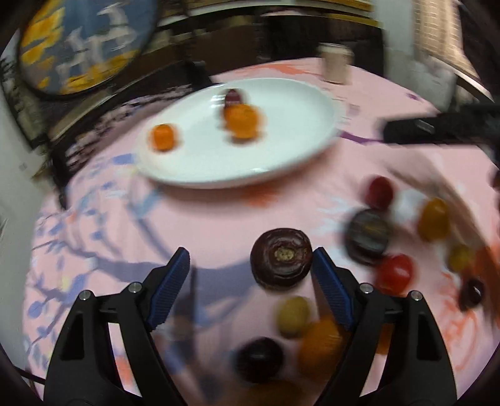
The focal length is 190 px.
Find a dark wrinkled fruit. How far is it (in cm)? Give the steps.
Location: (282, 253)
Edge pixels: (250, 259), (312, 259)
Apparent size = 312 - 250 = 62 px
Real size ~ 3.8 cm
Depth = focal length * real size / apparent size = 190 * 3.8 / 62 = 11.6 cm
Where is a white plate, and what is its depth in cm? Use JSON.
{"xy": [302, 117], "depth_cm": 23.2}
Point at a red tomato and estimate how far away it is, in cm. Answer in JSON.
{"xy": [379, 196], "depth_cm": 12.6}
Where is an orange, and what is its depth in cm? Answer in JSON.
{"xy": [164, 136], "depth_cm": 21.4}
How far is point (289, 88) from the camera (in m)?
0.264
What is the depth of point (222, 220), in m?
0.157
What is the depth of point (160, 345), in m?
0.094
